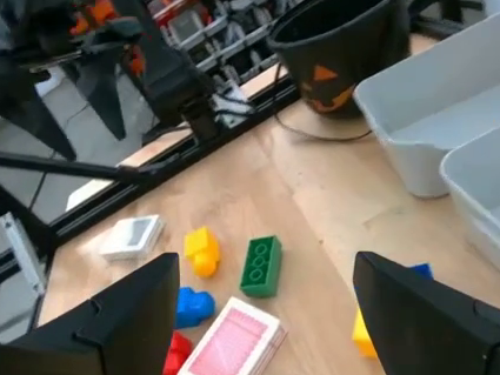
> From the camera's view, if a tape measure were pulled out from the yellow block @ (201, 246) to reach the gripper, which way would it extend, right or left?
Right.
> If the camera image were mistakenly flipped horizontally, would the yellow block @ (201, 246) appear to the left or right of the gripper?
Right.
